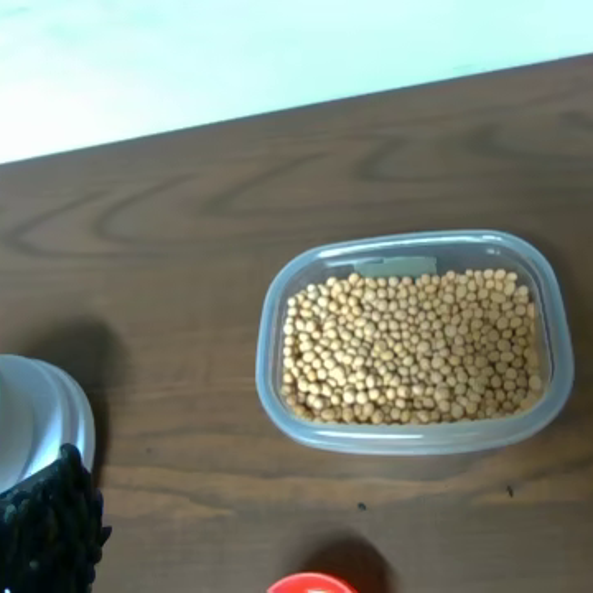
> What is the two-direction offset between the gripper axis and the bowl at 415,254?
right by 4.1 cm, then down by 3.6 cm
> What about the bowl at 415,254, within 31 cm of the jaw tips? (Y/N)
Y
